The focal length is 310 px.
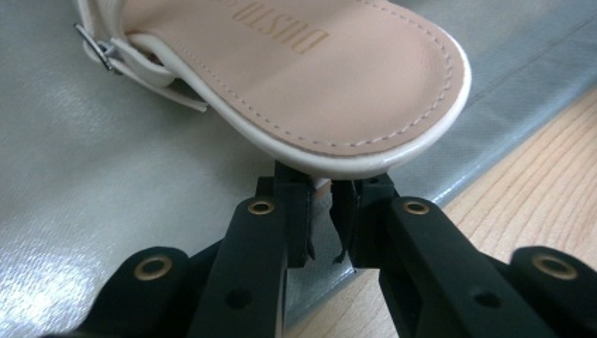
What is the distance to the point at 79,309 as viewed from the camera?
0.339ft

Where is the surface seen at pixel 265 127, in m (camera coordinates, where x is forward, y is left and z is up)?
(0.080, 0.009, 0.011)

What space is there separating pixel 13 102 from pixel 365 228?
5.98 inches

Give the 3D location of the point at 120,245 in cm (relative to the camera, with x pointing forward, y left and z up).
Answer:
(11.2, 6.6, -2.8)

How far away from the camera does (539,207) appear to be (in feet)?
0.44

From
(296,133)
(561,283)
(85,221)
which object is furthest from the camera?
(85,221)

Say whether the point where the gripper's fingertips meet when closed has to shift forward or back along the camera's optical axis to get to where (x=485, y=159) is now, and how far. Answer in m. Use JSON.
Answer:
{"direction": "forward", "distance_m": 0.029}

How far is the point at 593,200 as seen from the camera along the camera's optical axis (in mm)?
136

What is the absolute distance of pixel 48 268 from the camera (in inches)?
4.21

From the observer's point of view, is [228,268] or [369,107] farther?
[369,107]

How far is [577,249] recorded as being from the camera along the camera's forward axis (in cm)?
12.8

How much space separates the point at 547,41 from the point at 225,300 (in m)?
0.21

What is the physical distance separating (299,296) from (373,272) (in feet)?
0.10

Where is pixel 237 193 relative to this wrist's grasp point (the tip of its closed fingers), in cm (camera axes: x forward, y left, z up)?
(1.2, 2.9, -1.4)

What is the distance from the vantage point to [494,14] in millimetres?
170

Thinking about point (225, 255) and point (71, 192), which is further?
point (71, 192)

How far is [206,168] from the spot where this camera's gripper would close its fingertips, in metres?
0.05

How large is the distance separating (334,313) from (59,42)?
0.17m

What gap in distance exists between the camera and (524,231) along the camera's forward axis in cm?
12.9

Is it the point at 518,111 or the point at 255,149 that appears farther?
the point at 518,111

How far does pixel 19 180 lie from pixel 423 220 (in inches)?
5.68

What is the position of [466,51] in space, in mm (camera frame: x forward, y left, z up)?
(159, -88, 62)

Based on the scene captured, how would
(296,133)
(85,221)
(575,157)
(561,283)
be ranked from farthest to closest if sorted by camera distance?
(575,157) → (85,221) → (296,133) → (561,283)

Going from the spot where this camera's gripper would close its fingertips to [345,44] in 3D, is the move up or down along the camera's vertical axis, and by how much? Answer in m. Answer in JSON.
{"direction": "up", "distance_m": 0.033}

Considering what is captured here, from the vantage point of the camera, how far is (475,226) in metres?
0.13

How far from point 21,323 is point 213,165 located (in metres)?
0.08

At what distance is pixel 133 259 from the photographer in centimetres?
6.2
